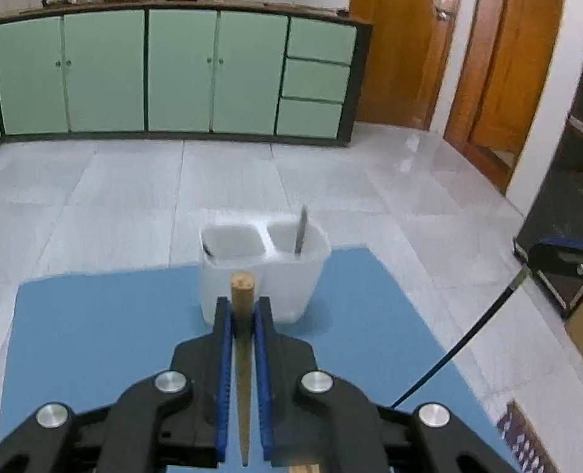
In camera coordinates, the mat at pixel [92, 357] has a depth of 0.394 m.
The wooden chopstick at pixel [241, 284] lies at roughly 0.115 m from the camera.
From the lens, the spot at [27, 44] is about 1.466 m away.
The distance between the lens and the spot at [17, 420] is 0.301 m.
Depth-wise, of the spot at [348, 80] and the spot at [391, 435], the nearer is the spot at [391, 435].
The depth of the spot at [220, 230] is 0.445 m.
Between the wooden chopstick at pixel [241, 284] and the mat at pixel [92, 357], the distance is 0.379 m.
